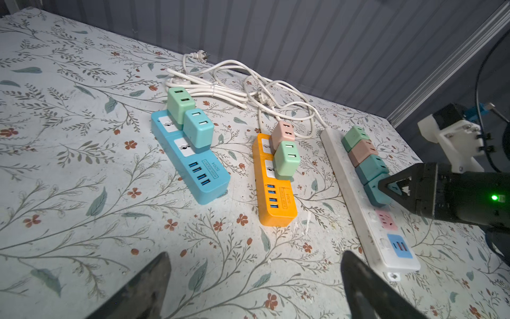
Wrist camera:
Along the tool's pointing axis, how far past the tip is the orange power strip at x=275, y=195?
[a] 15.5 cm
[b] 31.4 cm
[a]
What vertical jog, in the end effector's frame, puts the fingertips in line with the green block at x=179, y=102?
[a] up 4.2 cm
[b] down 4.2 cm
[a]
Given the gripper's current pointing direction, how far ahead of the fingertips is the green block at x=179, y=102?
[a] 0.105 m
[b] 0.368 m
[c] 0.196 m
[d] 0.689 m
[c]
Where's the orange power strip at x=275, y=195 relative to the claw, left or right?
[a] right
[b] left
[a]
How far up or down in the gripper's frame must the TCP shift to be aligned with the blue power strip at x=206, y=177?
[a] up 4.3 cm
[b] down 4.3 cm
[b]
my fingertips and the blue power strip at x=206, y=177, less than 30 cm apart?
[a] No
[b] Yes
[b]
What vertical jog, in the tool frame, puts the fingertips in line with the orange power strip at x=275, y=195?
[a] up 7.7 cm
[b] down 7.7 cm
[b]
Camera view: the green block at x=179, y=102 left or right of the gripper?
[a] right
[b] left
[b]
